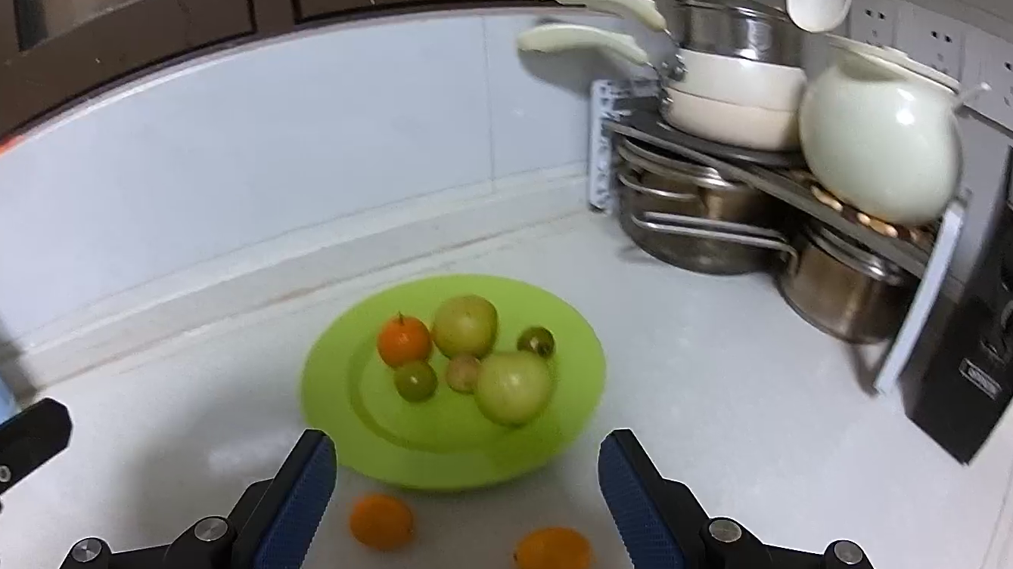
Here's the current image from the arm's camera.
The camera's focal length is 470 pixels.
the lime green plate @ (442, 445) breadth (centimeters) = 21
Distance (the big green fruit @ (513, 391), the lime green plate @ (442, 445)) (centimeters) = 6
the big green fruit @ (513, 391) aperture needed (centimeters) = 5
